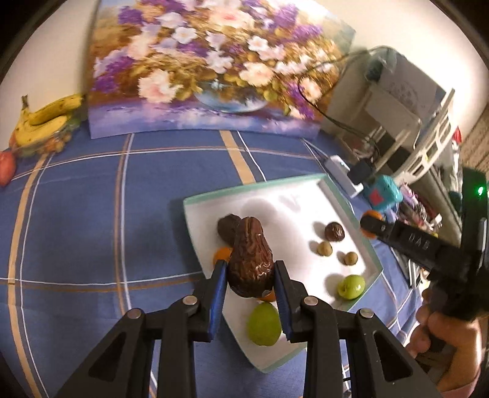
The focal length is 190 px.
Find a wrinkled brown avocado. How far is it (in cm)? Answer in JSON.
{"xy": [250, 270], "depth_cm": 10.2}
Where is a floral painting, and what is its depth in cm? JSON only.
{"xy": [168, 64], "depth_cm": 24.0}
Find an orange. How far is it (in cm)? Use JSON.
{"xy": [223, 253], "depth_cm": 21.1}
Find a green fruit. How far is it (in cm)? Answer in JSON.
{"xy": [263, 326], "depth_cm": 17.2}
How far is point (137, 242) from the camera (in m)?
0.210
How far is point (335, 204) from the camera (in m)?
0.361
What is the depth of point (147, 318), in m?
0.064
